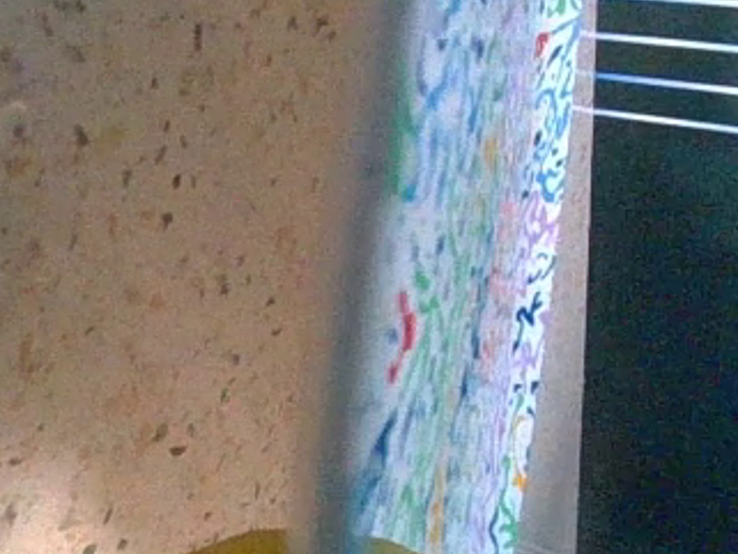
Estimate the camera's range to the point at [104, 171]. -> 10 centimeters.
What distance is the point at [226, 168] from the camera at? -> 12 centimeters.
does the camera sit more than 30 centimeters from the point at [688, 426]
(Y/N) -> Y.
How far does the camera sit from the point at [194, 63]? -> 11 centimeters.
